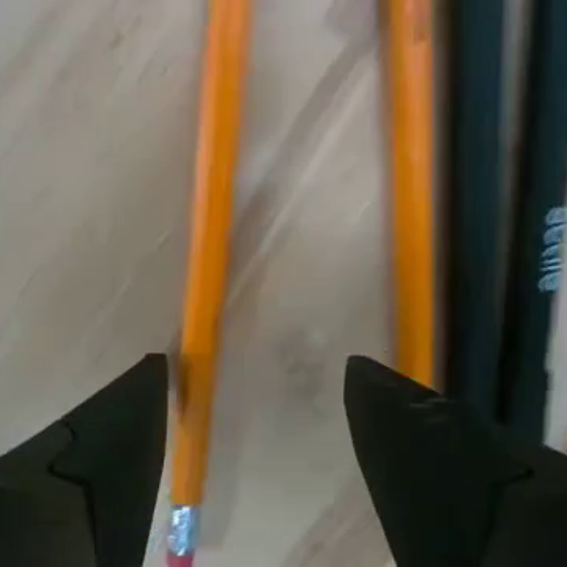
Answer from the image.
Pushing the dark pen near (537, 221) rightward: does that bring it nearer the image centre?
no
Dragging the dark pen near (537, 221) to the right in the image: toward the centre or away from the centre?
away from the centre
